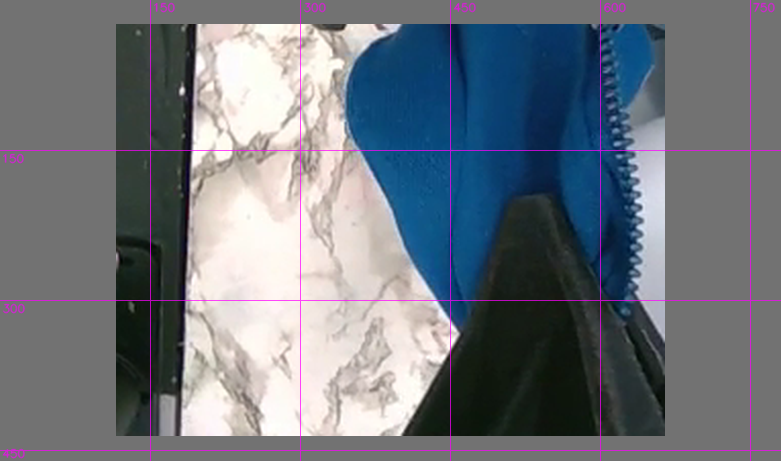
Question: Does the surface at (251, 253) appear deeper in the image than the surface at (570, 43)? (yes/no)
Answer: yes

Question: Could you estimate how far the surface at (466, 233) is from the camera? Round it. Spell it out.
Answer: eighteen centimetres

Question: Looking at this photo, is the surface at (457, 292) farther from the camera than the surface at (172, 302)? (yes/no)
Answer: no

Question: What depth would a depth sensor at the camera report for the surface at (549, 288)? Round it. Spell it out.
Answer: fifteen centimetres

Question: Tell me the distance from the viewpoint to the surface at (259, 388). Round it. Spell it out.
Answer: fifty-four centimetres

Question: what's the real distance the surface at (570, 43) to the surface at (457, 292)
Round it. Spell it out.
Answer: six centimetres

